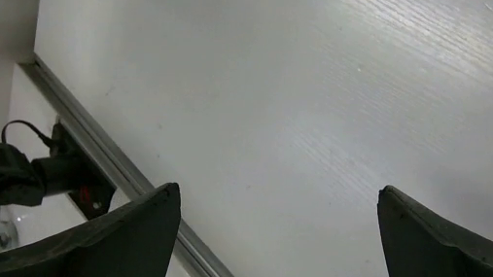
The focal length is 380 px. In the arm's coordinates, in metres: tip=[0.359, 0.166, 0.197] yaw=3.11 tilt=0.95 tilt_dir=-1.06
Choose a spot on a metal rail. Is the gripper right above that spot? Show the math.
Metal rail: at (217, 274)
Spot straight below the gripper: (423, 150)
Gap right in the image: about -0.243 m
Gap up in the image: about -0.167 m
Image right, in the arm's axes = (cos(yaw), sin(yaw)) = (cos(3.11), sin(3.11)) = (-1.000, 0.032)
Image up, in the arm's axes = (-sin(yaw), cos(yaw)) = (-0.032, -1.000)
Move = gap right * image right + gap up * image up = -0.243 * (-1.000, 0.032) + (-0.167) * (-0.032, -1.000) = (0.248, 0.159) m
Target = tip + move = (0.359, 0.166) + (0.248, 0.159) = (0.607, 0.325) m
Distance to move = sqrt(0.248^2 + 0.159^2) = 0.295 m
Lined up (within 0.02 m)? 0.295 >= 0.02, so no
